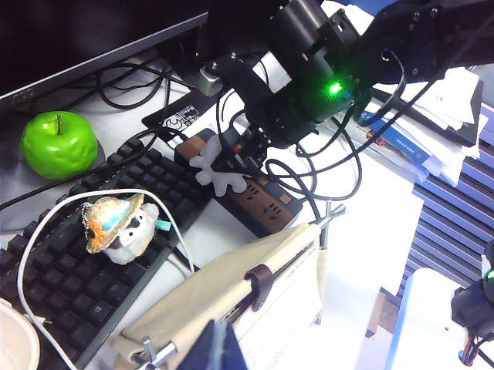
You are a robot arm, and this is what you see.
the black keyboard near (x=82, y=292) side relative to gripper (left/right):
left
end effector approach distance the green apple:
303 mm
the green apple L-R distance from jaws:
212 mm to the left
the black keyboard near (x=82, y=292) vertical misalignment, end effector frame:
181 mm down
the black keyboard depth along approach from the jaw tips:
186 mm
